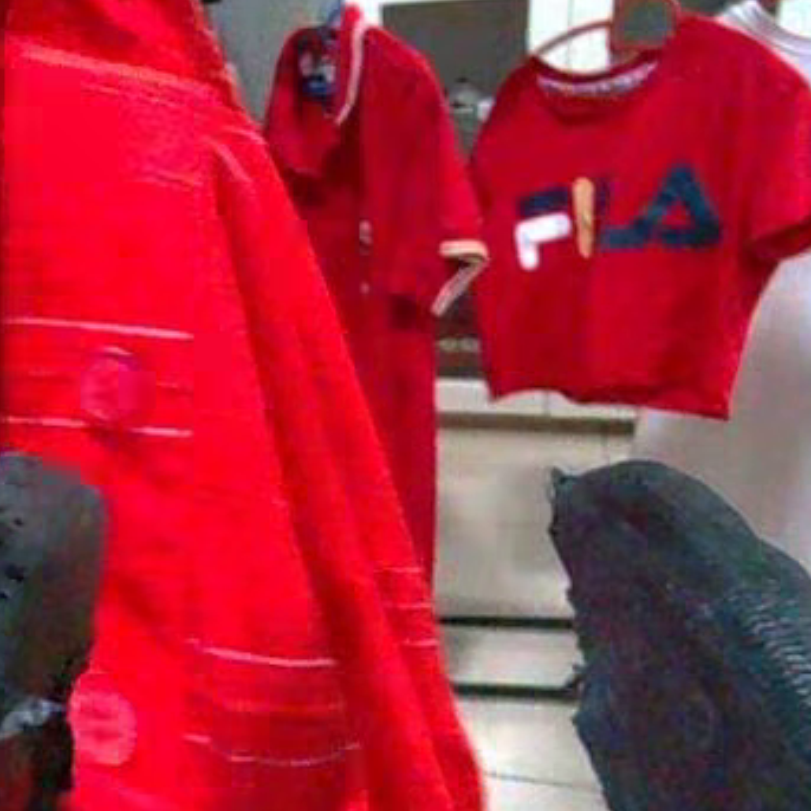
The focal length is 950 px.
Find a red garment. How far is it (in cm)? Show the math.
Location: (651, 187)
Endpoints: (645, 405), (682, 21)
Size in pixels = √((682 − 645)² + (405 − 21)²) = 386 px
True size ≈ 35.1 cm
Distance from the camera = focal length × true size ÷ size in pixels = 950 × 35.1 ÷ 386 = 86.4 cm
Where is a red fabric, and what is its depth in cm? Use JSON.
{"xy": [372, 161], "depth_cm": 90.7}
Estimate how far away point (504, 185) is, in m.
1.01
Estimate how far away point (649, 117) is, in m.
0.88
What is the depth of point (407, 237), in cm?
89.3
